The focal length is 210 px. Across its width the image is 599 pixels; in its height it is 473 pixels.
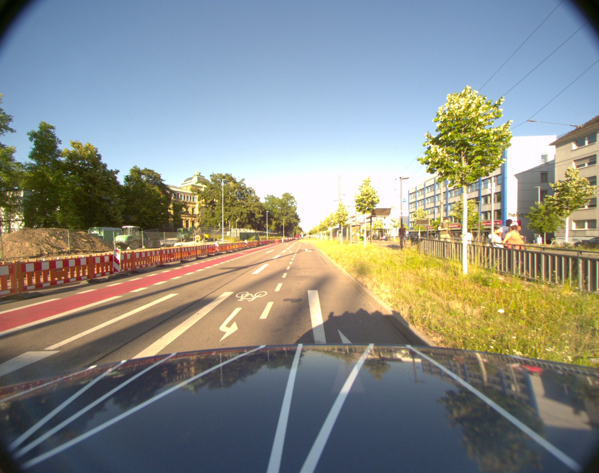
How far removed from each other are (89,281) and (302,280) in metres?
8.54

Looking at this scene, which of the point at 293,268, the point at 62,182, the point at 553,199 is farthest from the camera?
the point at 62,182

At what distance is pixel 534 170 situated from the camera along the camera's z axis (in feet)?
126

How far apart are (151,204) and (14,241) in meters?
30.6

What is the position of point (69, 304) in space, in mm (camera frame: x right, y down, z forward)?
(-6491, 1845, 5916)

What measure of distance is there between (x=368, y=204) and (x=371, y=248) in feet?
10.6

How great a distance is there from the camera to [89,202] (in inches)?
1496

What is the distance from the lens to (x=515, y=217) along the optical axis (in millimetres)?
38610

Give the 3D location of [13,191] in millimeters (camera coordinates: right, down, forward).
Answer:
(-53793, -8855, 39361)

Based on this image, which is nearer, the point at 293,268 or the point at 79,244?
the point at 293,268

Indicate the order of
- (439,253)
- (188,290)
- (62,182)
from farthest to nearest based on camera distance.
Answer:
(62,182), (439,253), (188,290)

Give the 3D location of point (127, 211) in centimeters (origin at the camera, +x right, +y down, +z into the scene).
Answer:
(-3429, -536, 4164)

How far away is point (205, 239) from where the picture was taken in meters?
37.0

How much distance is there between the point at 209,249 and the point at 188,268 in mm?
7324

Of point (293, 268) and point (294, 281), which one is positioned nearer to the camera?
point (294, 281)

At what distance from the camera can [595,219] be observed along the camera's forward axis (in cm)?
2671

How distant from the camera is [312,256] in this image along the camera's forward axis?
16.5 metres

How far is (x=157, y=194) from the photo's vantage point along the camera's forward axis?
148 ft

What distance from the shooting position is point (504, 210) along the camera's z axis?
38687mm

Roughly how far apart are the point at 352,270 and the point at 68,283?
1066 centimetres

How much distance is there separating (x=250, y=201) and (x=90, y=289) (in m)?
64.7

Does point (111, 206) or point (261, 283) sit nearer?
point (261, 283)

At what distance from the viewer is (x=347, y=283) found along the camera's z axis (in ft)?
23.3
